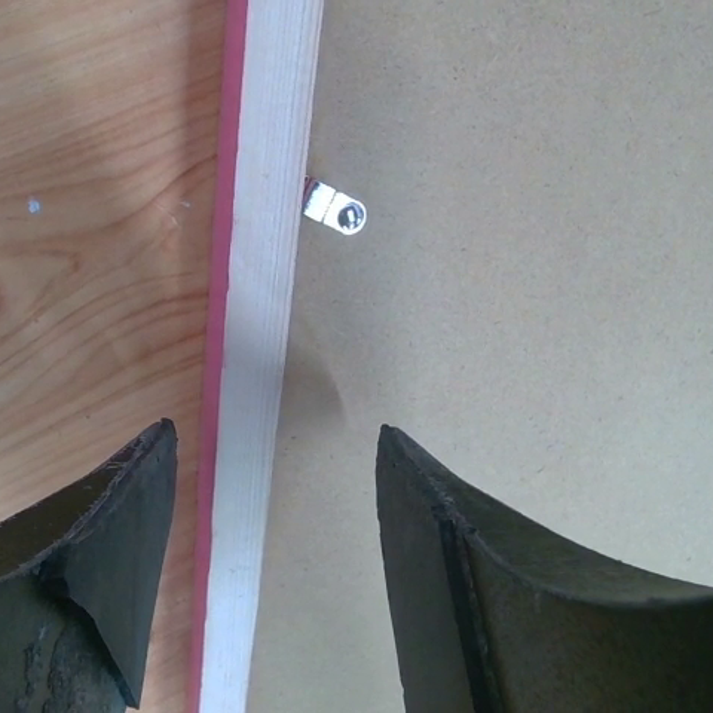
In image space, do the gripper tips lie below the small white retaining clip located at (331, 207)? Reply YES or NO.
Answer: YES.
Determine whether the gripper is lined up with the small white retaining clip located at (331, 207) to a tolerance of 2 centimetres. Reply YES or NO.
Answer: NO.
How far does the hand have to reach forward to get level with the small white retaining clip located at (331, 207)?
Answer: About 0.038 metres.
